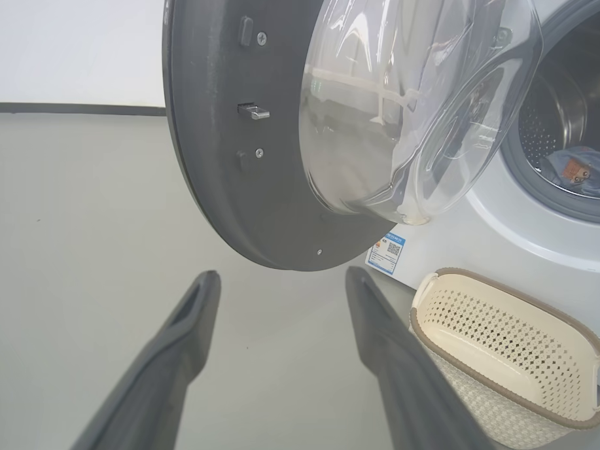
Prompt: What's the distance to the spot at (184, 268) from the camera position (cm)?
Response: approximately 68.9 cm

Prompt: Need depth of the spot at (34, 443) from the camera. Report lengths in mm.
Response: approximately 398 mm

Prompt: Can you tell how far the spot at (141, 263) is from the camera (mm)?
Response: approximately 688 mm

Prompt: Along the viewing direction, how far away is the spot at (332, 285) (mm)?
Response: approximately 692 mm

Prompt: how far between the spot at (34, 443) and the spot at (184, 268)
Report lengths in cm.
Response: approximately 36.5 cm

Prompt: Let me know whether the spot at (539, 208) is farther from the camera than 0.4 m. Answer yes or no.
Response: yes

